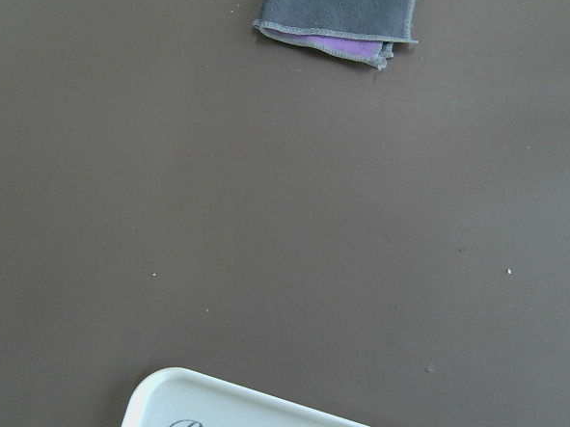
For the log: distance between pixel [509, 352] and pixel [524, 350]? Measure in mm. They're about 11mm apart.
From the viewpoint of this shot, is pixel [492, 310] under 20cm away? no
